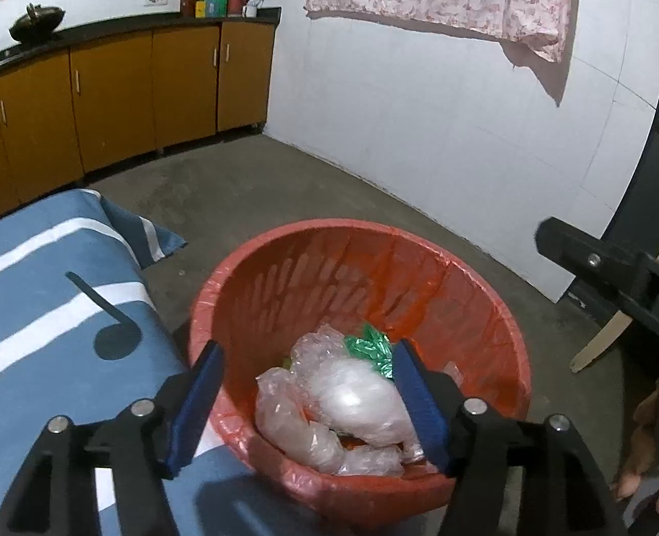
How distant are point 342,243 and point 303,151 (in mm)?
1556

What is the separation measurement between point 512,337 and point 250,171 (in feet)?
4.744

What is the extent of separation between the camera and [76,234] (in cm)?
24.0

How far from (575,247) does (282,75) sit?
187.4 centimetres

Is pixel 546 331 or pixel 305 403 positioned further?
pixel 546 331

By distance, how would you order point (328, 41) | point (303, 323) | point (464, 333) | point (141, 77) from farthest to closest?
point (328, 41) > point (141, 77) > point (303, 323) > point (464, 333)

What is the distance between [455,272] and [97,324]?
12.90 inches

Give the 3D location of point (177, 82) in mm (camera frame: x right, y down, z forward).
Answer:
(-751, -943, 1236)

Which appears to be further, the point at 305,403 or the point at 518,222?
the point at 518,222

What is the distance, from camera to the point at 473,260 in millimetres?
1195

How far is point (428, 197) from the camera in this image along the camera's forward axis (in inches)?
52.90

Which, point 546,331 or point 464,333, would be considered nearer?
point 464,333

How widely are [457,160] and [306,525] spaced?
4.320ft

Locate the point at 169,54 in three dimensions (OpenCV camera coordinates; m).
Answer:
(-0.756, -1.040, 1.104)

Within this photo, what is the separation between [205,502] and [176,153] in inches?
70.87

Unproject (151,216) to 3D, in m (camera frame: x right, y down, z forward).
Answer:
(-0.700, -0.207, 1.081)

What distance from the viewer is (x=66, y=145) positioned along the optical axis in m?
0.966

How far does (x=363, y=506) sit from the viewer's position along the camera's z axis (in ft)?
0.420

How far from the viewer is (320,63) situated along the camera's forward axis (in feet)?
4.510

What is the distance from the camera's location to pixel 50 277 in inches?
7.58

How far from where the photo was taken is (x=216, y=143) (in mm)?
1683

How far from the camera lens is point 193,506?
0.111 m

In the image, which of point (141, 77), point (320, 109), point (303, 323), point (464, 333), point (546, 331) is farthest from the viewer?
point (320, 109)
